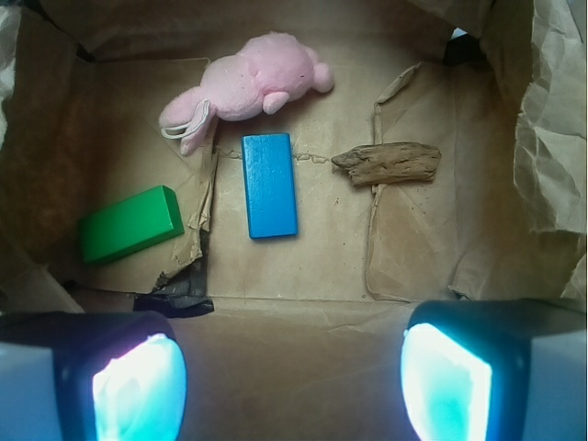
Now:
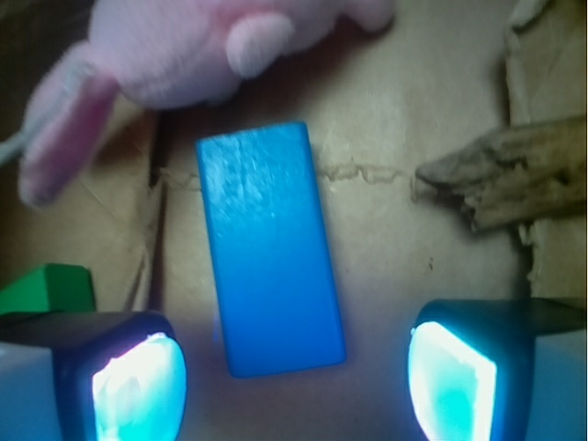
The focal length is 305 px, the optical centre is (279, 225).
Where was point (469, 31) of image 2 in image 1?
[366, 98]
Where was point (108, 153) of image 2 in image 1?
hidden
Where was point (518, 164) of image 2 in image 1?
[366, 159]
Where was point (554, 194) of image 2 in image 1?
[381, 172]
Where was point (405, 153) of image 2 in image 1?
[331, 151]
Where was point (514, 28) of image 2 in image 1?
[378, 103]
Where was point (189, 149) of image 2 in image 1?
[231, 137]
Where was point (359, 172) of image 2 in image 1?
[310, 157]
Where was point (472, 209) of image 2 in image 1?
[351, 176]
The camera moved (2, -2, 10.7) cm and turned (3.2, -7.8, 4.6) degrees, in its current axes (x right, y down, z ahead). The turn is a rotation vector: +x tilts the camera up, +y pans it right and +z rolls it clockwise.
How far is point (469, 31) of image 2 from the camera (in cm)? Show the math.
Same point in image 1: (366, 98)
Lens distortion: too large to triangulate
Estimated depth: about 8.3 cm
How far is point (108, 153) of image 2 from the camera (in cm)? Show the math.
Same point in image 1: hidden, so can't triangulate
Estimated depth: about 9.8 cm
